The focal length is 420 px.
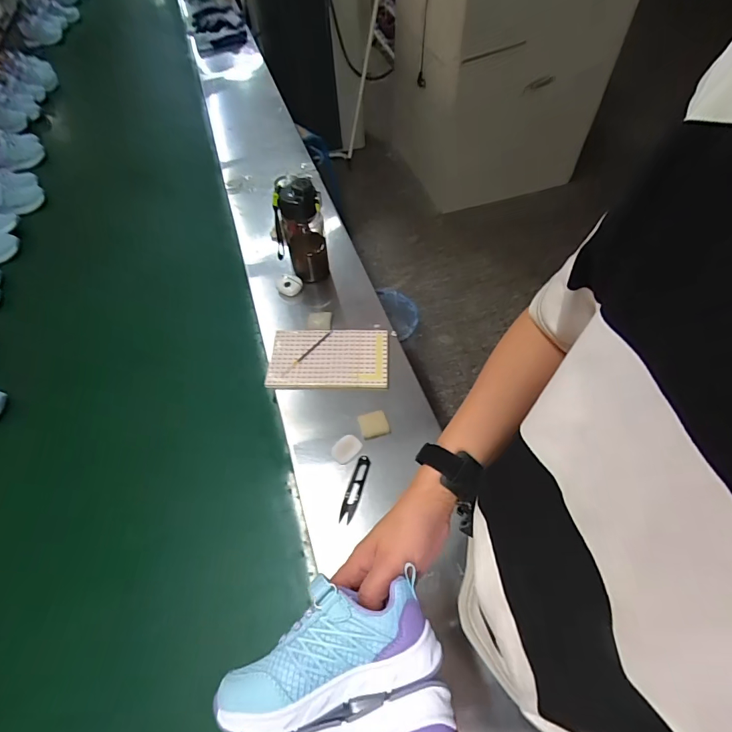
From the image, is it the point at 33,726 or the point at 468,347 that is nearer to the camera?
the point at 33,726

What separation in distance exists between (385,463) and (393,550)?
306 millimetres

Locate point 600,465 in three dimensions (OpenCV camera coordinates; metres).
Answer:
(0.135, 0.057, 0.241)

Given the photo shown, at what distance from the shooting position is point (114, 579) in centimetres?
71.0

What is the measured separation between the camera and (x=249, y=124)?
1.261 meters

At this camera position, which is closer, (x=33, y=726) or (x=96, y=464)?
(x=33, y=726)

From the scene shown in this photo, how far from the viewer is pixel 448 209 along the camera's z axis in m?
2.232

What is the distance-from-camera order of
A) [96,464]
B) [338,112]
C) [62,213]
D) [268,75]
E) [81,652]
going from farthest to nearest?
[338,112], [268,75], [62,213], [96,464], [81,652]

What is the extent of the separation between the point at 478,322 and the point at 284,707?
165.4 centimetres

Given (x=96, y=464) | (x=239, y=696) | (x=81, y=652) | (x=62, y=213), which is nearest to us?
(x=239, y=696)

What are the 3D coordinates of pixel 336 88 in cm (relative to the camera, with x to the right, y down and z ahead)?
(-14.5, -138.6, 208.6)

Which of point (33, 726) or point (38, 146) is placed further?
point (38, 146)

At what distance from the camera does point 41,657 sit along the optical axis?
2.091ft

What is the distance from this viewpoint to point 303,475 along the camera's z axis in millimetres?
657

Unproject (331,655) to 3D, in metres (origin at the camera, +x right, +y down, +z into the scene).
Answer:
(-0.023, 0.193, 0.278)

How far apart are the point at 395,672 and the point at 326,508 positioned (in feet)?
1.155

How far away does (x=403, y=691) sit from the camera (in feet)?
0.880

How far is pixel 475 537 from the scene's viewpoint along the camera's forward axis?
0.350 metres

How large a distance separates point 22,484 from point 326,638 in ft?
2.367

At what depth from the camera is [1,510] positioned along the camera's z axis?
0.703 meters

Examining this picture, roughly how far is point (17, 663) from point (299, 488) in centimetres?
48.9

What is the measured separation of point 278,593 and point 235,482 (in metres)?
0.222

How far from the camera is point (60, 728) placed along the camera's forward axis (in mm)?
588
